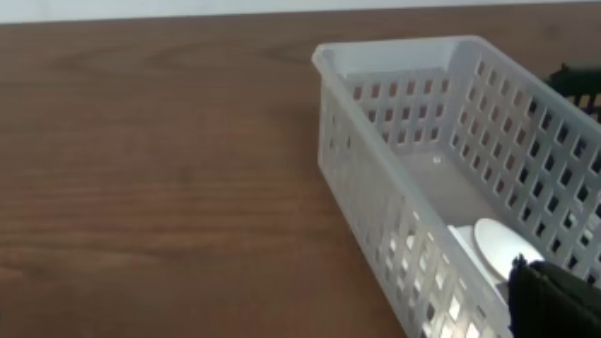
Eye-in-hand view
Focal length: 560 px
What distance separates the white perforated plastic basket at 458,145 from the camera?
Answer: 40.3 centimeters
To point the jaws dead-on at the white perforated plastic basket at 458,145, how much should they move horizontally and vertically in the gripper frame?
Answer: right 15.6 centimeters, down 13.9 centimeters
